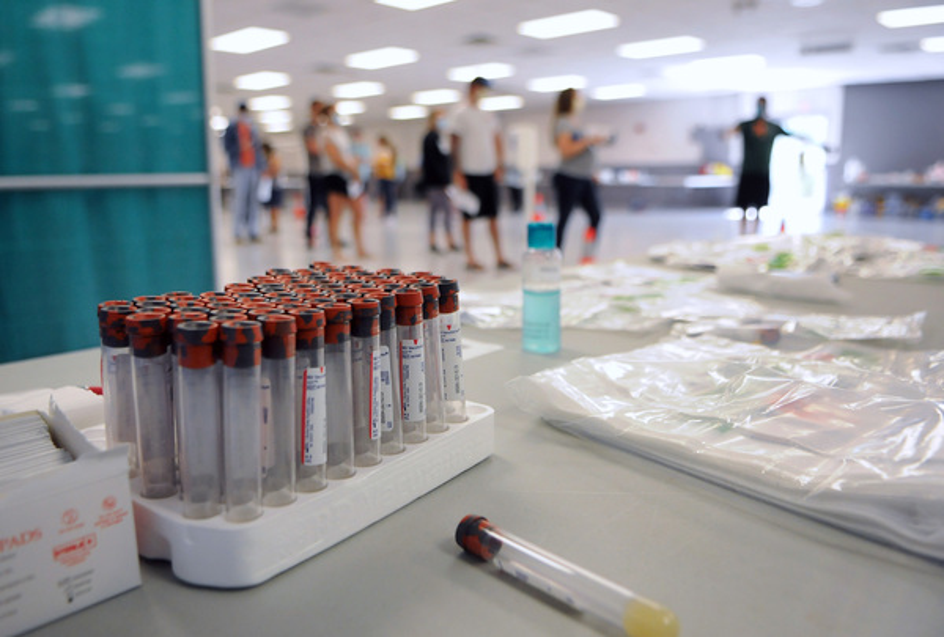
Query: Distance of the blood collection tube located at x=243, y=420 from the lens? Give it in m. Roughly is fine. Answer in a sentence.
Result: The blood collection tube located at x=243, y=420 lies at roughly 0.42 m from the camera.
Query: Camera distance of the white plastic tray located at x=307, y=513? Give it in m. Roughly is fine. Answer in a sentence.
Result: In this image, the depth of the white plastic tray located at x=307, y=513 is roughly 0.43 m.
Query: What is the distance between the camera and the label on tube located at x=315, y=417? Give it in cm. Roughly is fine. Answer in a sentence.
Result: Looking through the camera, the label on tube located at x=315, y=417 is about 44 cm away.
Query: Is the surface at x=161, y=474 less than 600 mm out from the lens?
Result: Yep.
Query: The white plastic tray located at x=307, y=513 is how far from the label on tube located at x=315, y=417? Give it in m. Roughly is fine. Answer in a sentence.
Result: The label on tube located at x=315, y=417 and the white plastic tray located at x=307, y=513 sit about 0.05 m from each other.
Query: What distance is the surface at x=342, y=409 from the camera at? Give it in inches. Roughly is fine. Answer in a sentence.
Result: In this image, the depth of the surface at x=342, y=409 is roughly 18 in.
